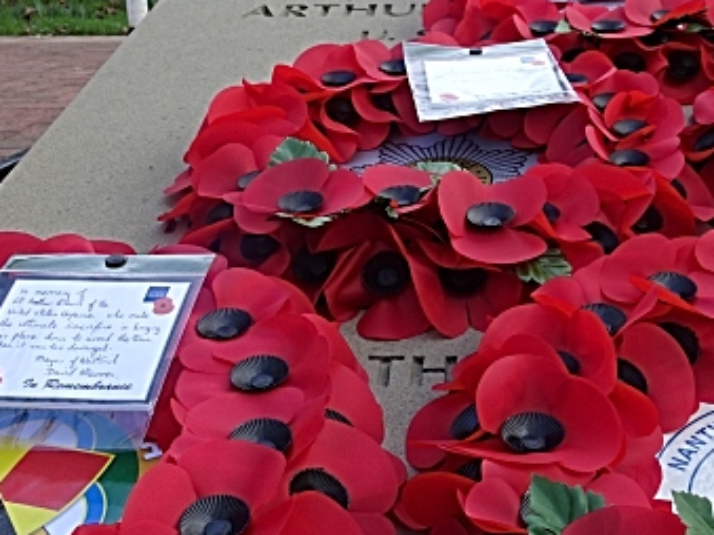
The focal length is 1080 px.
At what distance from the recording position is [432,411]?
92 cm

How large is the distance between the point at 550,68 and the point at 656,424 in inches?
28.4

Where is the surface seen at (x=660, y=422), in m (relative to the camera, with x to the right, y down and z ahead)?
(0.25, 0.13, 0.87)

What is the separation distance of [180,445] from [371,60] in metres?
0.82

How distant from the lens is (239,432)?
81cm

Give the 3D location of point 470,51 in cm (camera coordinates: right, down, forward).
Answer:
(16, -30, 152)

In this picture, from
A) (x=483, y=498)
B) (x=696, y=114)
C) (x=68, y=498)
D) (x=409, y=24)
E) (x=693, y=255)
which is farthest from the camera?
(x=409, y=24)

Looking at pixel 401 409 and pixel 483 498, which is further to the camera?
pixel 401 409

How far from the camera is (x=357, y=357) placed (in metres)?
1.10

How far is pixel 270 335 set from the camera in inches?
36.8

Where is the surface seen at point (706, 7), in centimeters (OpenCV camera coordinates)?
(50, -37, 151)

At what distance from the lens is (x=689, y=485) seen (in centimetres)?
83

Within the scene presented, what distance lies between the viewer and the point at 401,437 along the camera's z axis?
98 centimetres

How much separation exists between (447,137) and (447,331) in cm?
41

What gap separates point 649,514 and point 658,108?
2.68 feet

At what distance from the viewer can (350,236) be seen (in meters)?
1.17

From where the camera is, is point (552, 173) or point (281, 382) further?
point (552, 173)

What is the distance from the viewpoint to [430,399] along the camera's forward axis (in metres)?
1.04

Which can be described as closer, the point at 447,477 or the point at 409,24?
the point at 447,477

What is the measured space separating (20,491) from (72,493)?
0.14 feet

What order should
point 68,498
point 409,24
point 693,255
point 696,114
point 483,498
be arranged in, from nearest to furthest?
point 483,498 < point 68,498 < point 693,255 < point 696,114 < point 409,24

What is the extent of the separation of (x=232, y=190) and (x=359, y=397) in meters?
0.40

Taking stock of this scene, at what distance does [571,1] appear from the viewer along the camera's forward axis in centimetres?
170
